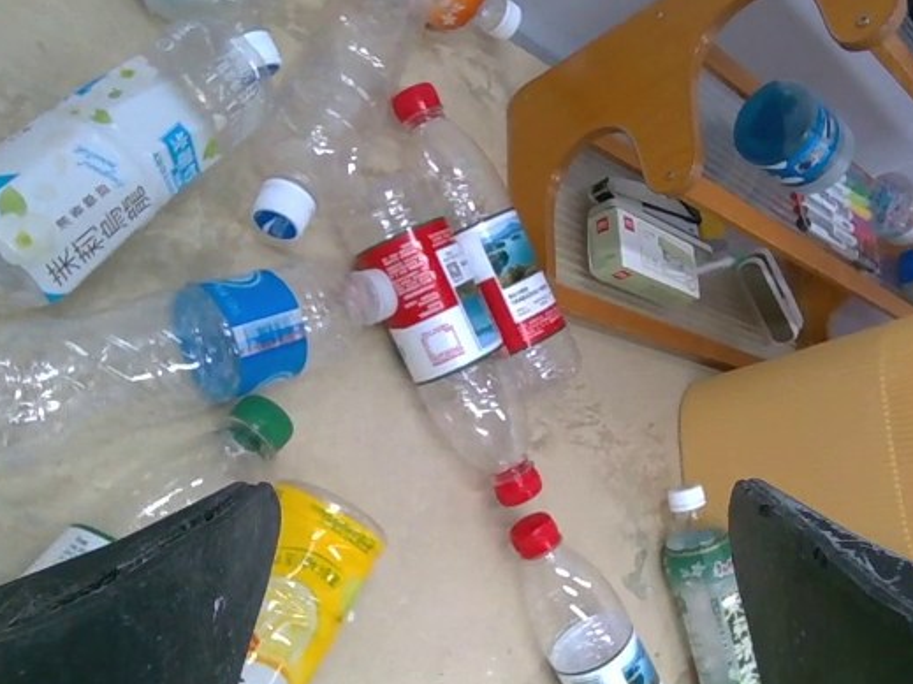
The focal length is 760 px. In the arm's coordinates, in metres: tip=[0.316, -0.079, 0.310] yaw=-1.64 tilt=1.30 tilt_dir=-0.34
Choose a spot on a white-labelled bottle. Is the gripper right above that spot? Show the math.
White-labelled bottle: pixel (43, 208)
Going straight down, the gripper lands at: (63, 575)
Gap right in the picture ≈ -0.053 m
Gap up in the picture ≈ 0.141 m
Picture right, in the arm's axes = (cos(yaw), sin(yaw)) = (cos(-1.64), sin(-1.64)) = (-0.069, -0.998)
Picture up, in the arm's axes = (-sin(yaw), cos(yaw)) = (0.998, -0.069)
Move = gap right · picture right + gap up · picture up = -0.053 · (-0.069, -0.998) + 0.141 · (0.998, -0.069) = (0.144, 0.043) m
Target = tip + move = (0.316, -0.079) + (0.144, 0.043) = (0.460, -0.036) m
Length of the move = √(0.144² + 0.043²) = 0.150 m
Lined up (within 0.02 m)? 0.150 ≥ 0.02, so no
